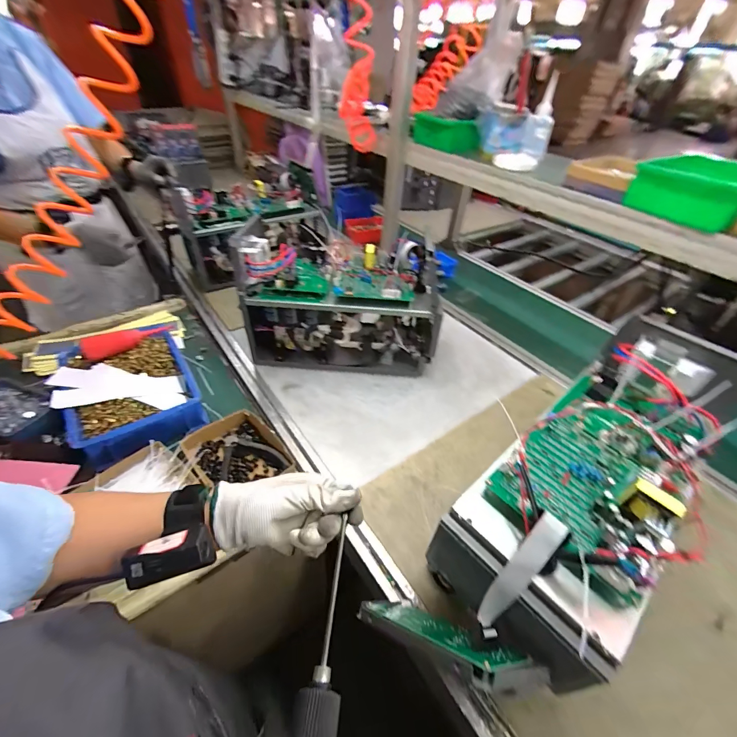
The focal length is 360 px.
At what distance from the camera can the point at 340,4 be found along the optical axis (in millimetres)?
1793

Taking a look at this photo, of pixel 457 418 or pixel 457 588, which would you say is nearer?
pixel 457 588

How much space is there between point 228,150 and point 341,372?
1.808 meters

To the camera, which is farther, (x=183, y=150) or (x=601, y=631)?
(x=183, y=150)

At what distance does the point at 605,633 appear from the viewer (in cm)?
34.9

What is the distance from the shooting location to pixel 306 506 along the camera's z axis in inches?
13.83

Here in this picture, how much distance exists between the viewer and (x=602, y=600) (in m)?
0.374

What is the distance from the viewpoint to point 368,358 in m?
0.881

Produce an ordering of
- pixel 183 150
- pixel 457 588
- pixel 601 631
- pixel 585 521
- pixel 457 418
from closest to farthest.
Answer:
pixel 601 631
pixel 585 521
pixel 457 588
pixel 457 418
pixel 183 150

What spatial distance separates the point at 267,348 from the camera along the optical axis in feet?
2.890

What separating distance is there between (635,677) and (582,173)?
2.923 ft

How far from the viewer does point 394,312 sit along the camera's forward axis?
770 mm

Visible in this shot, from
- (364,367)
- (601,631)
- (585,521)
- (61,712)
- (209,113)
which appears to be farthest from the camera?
(209,113)

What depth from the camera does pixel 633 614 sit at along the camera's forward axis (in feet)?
1.178

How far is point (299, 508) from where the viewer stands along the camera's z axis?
1.152 ft

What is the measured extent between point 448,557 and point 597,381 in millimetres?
366

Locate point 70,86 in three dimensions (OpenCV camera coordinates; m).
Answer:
(-0.748, -0.708, 0.894)

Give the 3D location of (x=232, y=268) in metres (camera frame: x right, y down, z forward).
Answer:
(-0.422, -0.309, 1.100)

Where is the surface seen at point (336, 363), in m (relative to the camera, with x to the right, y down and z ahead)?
(-0.079, -0.012, 0.888)

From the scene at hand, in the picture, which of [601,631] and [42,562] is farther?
[601,631]

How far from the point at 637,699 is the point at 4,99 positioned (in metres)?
1.529

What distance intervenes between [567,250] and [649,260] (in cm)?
36.5

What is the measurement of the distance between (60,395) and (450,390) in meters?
0.791
